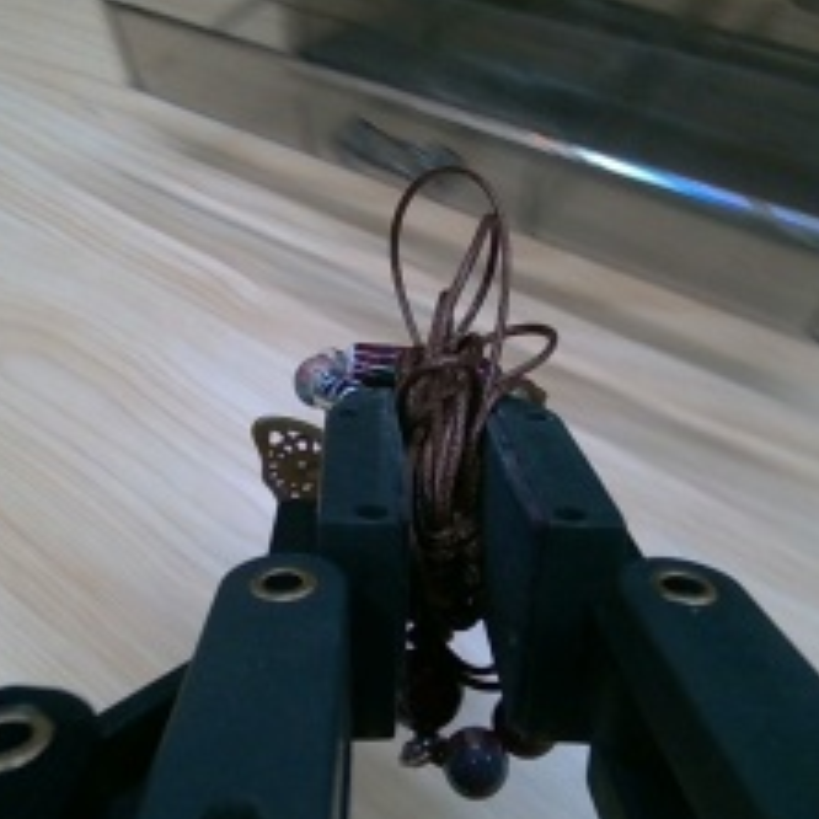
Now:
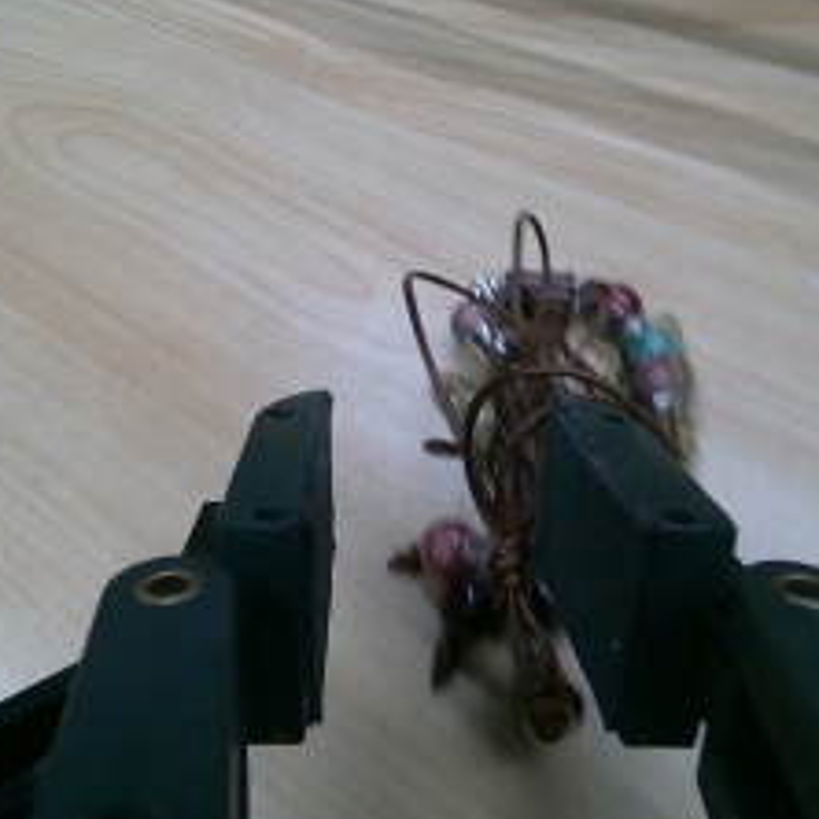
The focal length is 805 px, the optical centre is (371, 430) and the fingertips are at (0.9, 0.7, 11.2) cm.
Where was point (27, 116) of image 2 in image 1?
out of view
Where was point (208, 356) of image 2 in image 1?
[120, 591]
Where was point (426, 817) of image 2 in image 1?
out of view
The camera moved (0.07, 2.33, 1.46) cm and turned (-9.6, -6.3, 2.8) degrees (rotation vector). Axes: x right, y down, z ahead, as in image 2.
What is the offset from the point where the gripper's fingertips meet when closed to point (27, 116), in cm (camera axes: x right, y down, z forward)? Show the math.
In image 1: out of view, so can't triangulate
Depth by eye ≈ 21.7 cm
Right of the camera = (x - centre x) × depth / focal length = (27 - 371) × 21.7 / 805 = -9.3 cm
Down from the camera = (y - centre y) × depth / focal length = (116 - 430) × 21.7 / 805 = -8.5 cm
From the fingertips = (right, down, depth) - fingertips = (-9.3, -8.5, 21.7) - (0.9, 0.7, 11.2) = (-10.2, -9.2, 10.5) cm
Is that point where the fingertips would close? no
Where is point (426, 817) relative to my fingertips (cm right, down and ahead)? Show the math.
In image 1: out of view, so can't triangulate
Depth by eye ≈ 11.4 cm
Right of the camera = (x - centre x) × depth / focal length = (426 - 371) × 11.4 / 805 = 0.8 cm
Down from the camera = (y - centre y) × depth / focal length = (817 - 430) × 11.4 / 805 = 5.5 cm
From the fingertips = (right, down, depth) - fingertips = (0.8, 5.5, 11.4) - (0.9, 0.7, 11.2) = (-0.1, 4.8, 0.2) cm
Is that point where the fingertips would close? no
